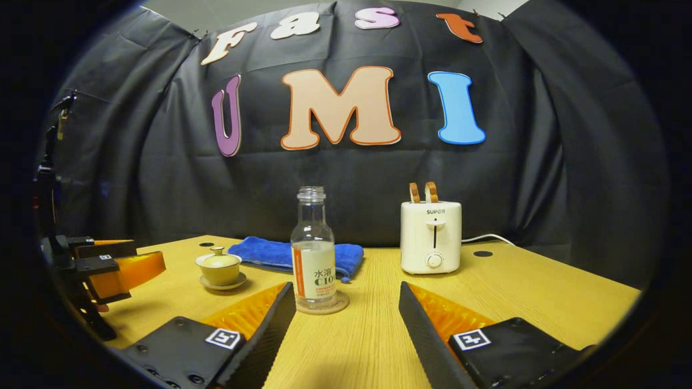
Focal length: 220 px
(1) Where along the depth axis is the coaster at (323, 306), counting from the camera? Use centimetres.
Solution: Approx. 30.0 centimetres.
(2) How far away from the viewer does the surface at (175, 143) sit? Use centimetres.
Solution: Approx. 70.5 centimetres.
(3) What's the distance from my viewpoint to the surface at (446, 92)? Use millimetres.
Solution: Approx. 624 millimetres.
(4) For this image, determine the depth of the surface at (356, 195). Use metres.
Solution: Approx. 0.676 metres.
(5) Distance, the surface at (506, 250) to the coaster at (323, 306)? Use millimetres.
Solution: Approx. 576 millimetres.
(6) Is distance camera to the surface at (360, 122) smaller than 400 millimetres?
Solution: No.
